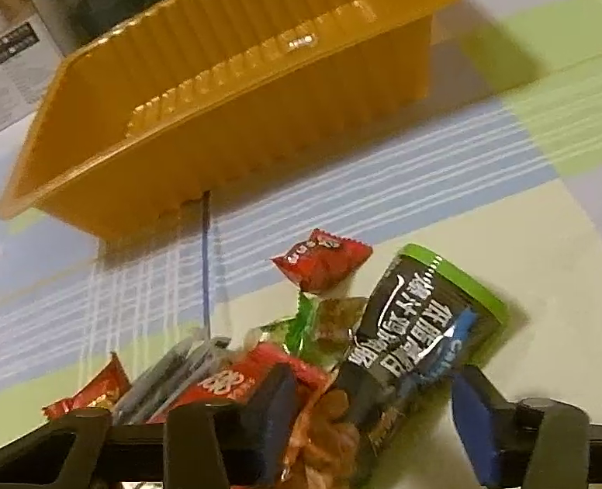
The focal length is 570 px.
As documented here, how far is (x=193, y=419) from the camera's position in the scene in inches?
3.57

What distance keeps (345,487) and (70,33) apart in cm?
53.8

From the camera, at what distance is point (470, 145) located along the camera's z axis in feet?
0.88

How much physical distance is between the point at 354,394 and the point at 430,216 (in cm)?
10.5

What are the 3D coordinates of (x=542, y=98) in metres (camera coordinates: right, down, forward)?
(0.121, -0.075, 0.270)

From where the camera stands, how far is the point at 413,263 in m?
0.20

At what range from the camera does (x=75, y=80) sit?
0.42 meters

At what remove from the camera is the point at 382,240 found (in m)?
0.25

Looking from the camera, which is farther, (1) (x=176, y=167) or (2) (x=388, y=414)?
(1) (x=176, y=167)

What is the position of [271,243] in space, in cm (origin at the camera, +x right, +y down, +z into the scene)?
(-1.4, -0.1, 28.3)

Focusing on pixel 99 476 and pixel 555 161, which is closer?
pixel 99 476

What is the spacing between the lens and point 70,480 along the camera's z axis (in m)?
0.07

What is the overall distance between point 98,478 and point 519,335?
0.16 m

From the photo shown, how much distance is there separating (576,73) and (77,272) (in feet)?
1.01

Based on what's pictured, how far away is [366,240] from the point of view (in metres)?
0.26

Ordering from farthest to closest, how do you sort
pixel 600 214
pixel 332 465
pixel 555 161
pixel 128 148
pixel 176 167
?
pixel 176 167 → pixel 128 148 → pixel 555 161 → pixel 600 214 → pixel 332 465

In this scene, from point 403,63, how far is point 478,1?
128 millimetres

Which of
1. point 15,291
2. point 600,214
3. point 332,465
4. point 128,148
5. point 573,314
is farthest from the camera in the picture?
point 15,291

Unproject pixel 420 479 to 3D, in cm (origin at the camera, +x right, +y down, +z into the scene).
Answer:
(3.7, 7.7, 17.5)

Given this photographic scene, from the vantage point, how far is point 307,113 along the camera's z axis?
29.3cm

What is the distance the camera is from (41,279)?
1.148 feet

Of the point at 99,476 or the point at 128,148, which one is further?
the point at 128,148

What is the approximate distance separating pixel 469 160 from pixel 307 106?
0.281 ft
